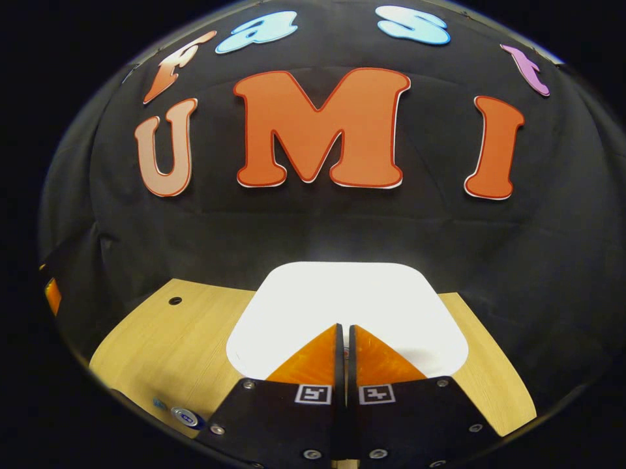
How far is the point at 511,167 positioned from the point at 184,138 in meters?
0.82

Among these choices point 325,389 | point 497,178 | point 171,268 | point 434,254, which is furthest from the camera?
point 171,268

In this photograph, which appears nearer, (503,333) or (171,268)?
(503,333)

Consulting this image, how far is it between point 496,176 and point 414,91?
287 mm

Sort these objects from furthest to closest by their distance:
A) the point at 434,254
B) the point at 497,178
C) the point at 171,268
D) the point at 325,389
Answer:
the point at 171,268
the point at 434,254
the point at 497,178
the point at 325,389

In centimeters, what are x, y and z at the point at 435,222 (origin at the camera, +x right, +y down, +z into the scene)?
(28.5, -3.4, 42.6)

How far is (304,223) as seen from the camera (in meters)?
0.50

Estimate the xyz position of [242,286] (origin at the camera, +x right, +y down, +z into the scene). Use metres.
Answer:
(-0.241, 0.197, 0.658)

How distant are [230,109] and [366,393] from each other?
1.802ft

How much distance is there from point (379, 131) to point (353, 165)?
96 millimetres

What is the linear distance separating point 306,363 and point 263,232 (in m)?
0.47

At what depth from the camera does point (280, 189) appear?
1.501ft

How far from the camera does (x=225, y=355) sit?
1.341ft

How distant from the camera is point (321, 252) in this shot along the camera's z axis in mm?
532

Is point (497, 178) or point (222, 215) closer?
point (497, 178)

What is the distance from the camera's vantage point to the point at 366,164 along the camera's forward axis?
1.269ft

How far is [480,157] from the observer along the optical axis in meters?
0.32

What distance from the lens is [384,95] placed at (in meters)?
0.30

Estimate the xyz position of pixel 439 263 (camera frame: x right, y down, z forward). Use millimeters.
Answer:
(337, 89, 483)

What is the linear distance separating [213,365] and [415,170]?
691 mm

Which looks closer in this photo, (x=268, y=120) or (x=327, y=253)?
(x=268, y=120)

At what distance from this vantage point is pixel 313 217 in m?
0.48

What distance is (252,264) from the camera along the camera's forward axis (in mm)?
598
